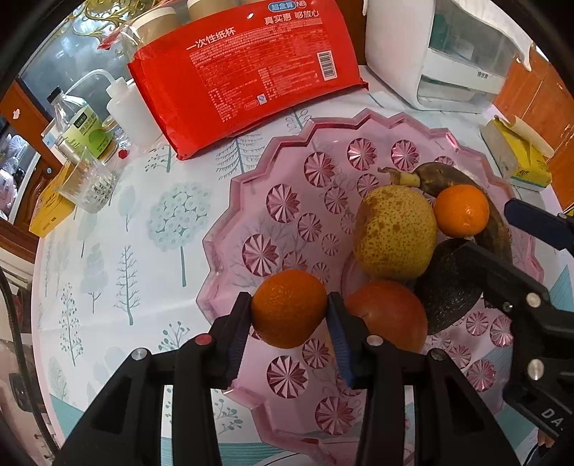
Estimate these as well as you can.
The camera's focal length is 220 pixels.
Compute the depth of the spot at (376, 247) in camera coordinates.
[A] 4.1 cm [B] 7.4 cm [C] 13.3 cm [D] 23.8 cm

[C]

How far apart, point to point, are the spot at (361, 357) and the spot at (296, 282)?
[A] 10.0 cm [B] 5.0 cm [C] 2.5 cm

[B]

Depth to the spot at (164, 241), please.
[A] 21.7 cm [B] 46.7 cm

[A]

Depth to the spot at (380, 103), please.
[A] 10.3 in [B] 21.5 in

[A]

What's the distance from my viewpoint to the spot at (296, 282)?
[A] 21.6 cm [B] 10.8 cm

[B]

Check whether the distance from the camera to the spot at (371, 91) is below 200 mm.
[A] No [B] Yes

[A]

